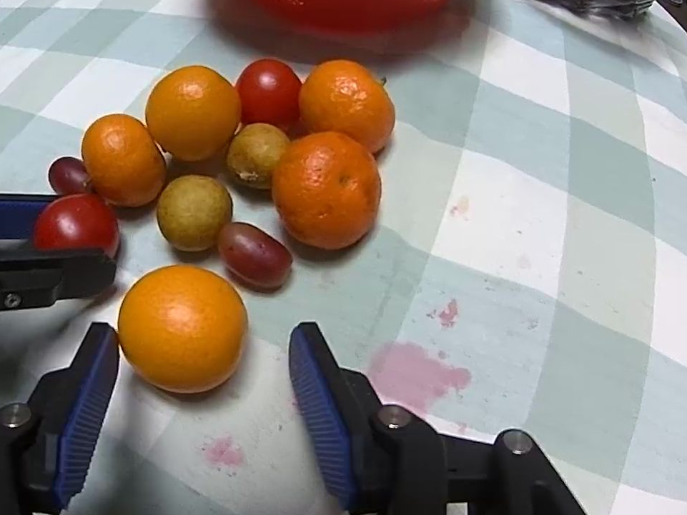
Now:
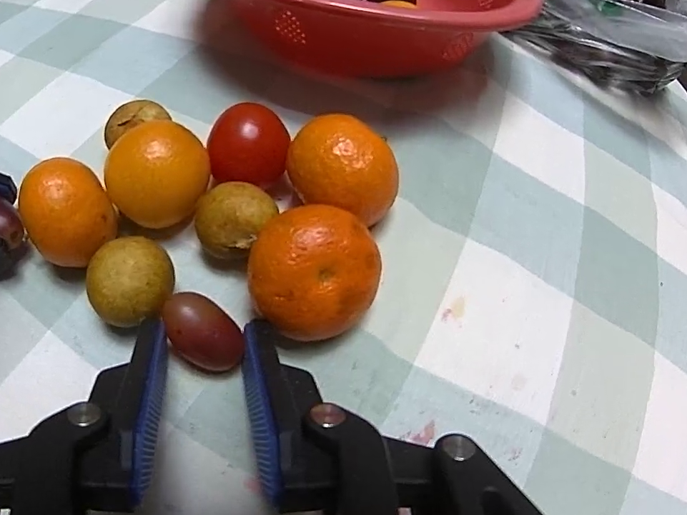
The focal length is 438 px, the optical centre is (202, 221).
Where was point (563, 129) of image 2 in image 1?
[545, 54]
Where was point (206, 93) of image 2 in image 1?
[224, 58]
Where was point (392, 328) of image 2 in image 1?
[407, 225]
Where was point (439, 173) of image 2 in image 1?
[433, 99]
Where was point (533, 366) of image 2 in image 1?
[538, 249]
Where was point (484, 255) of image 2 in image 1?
[480, 161]
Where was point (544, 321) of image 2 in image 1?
[542, 211]
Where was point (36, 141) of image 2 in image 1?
[77, 118]
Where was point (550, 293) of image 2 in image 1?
[545, 189]
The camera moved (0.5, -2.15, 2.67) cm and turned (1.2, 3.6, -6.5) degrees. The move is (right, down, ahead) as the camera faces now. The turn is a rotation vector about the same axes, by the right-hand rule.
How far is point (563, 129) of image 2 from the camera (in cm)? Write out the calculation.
In image 1: (545, 54)
Lens distortion: too large to triangulate
Depth by eye ~ 16.8 cm
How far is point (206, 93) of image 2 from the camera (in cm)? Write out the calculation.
In image 1: (224, 58)
Lens distortion: too large to triangulate
Depth by eye ~ 20.0 cm
